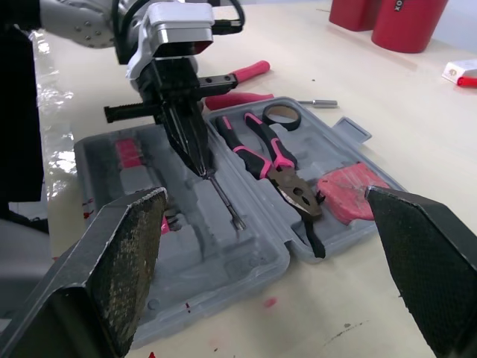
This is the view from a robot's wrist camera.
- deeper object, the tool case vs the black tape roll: The black tape roll
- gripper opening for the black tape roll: 43 millimetres
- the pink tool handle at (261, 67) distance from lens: 436 millimetres
